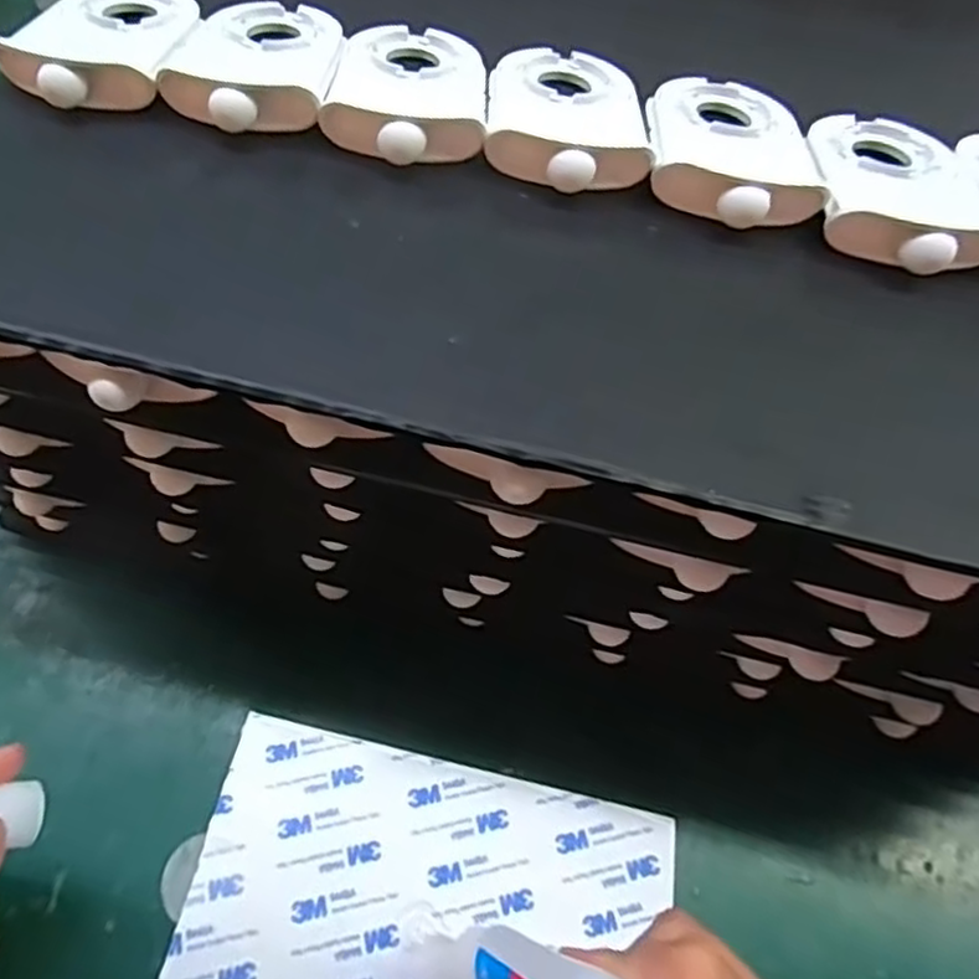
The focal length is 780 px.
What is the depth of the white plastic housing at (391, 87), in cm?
29.1
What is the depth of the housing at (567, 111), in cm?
28.9
